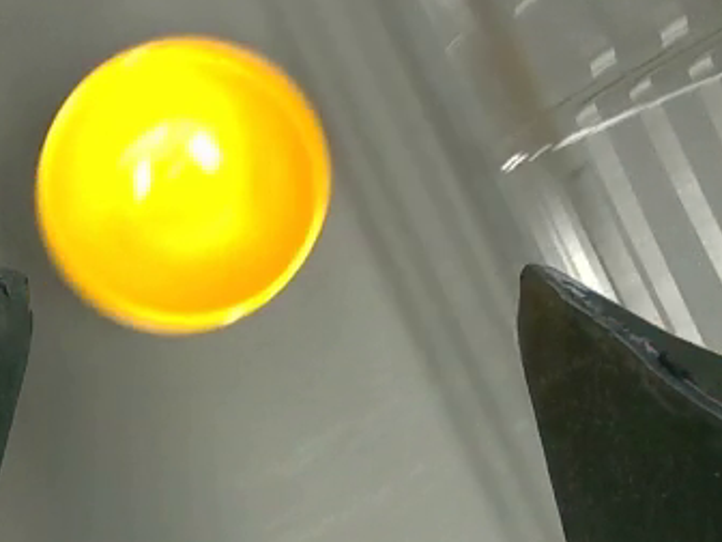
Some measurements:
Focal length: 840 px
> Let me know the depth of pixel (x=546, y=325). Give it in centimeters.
13.9
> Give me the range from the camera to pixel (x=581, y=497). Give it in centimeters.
12.6
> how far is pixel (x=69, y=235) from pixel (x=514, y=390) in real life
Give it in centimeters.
20.6
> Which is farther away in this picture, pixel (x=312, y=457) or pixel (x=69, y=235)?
pixel (x=312, y=457)
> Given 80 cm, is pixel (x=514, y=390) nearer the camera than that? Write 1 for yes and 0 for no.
1
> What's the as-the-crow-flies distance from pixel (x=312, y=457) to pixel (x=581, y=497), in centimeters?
25.9
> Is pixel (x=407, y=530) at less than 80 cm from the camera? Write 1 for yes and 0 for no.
1
